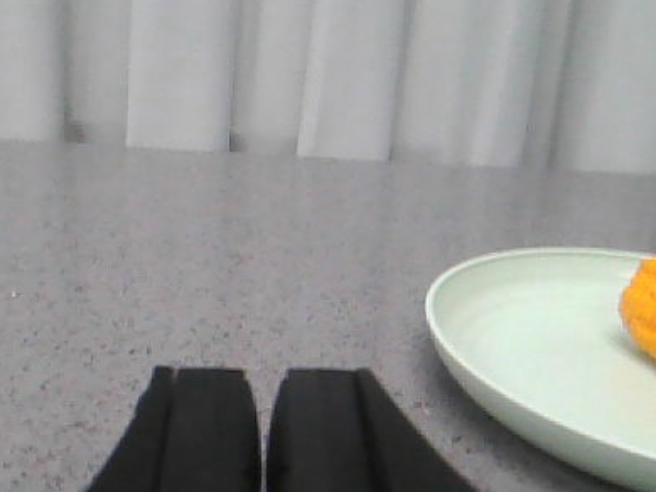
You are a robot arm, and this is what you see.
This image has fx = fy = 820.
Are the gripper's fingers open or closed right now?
The gripper looks almost fully closed, with only a narrow gap between its fingers.
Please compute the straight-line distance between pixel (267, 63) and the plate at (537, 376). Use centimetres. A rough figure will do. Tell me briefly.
roughly 44 centimetres
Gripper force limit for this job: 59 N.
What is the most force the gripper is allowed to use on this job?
The gripper force is limited to 59 N.
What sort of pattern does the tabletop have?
Grey with small dark speckles
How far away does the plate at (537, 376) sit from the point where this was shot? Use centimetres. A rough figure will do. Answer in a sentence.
It's 35 centimetres away.
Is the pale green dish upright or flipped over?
Upright
